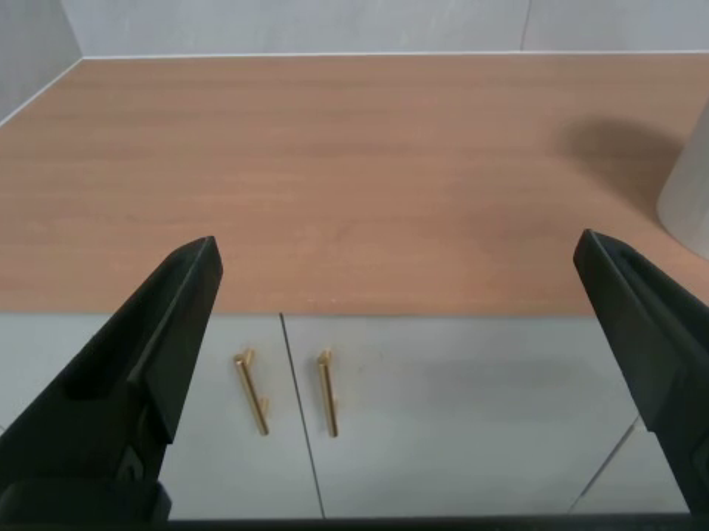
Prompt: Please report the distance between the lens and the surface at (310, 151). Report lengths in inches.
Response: 23.2 inches

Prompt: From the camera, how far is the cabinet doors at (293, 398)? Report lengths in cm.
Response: 53.9 centimetres

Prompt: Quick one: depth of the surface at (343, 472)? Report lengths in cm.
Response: 69.3 centimetres

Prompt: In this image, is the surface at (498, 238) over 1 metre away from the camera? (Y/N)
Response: N

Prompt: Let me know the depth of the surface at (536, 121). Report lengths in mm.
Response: 645 millimetres

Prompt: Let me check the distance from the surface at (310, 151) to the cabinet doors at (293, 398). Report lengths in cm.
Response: 29.4 centimetres

